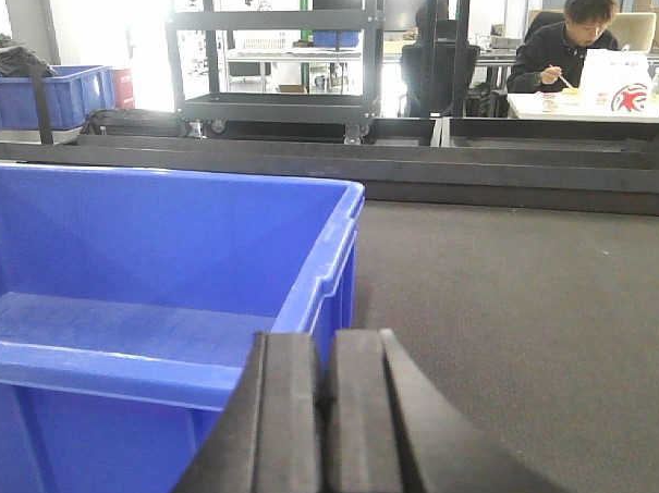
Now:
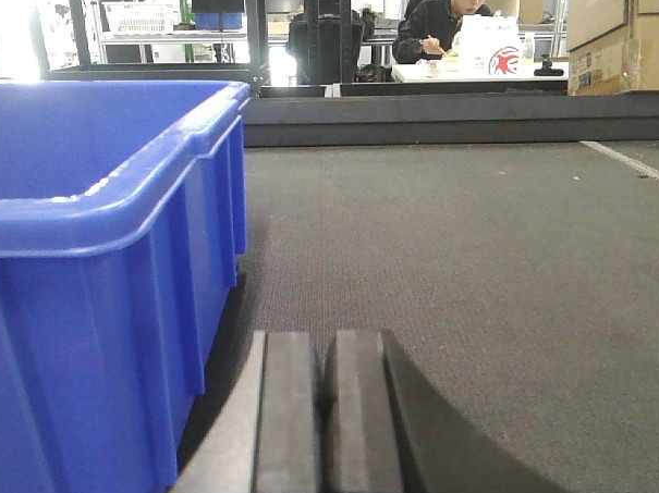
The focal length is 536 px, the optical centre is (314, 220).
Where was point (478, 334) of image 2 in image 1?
[555, 443]
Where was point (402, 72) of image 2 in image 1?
[517, 104]
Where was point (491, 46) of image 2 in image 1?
[616, 82]
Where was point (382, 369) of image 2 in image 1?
on the gripper
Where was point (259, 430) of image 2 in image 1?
on the gripper
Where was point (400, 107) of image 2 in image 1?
[506, 172]
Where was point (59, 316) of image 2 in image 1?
hidden
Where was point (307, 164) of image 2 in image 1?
[410, 224]
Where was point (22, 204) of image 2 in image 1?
[218, 375]
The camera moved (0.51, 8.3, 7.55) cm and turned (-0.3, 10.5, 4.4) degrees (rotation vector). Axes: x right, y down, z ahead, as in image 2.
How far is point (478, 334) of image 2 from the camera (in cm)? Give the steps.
In image 1: (555, 443)
Lens distortion: small
Without the rotation = (555, 443) rotated by (0.3, -10.5, -4.4) degrees = (459, 411)
Parallax in y = 411 - 334 = 77 px
Pixels from centre = 411 - 220 = 191 px
Depth = (focal length * move down - pixels from centre * move ahead) / parallax = (536 * 8.3 - 191 * 7.55) / 77 = (4448.8 - 1442.05) / 77 = 3006.75 / 77 = 39.0 cm
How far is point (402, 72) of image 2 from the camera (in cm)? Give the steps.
In image 1: (517, 104)
Lens distortion: small
Without the rotation = (517, 104) rotated by (0.3, -10.5, -4.4) degrees = (402, 96)
Parallax in y = 96 - 72 = 24 px
Pixels from centre = 96 - 220 = -124 px
Depth = (focal length * move down - pixels from centre * move ahead) / parallax = (536 * 8.3 - (-124) * 7.55) / 24 = (4448.8 - (-936.2)) / 24 = 5385 / 24 = 224.4 cm
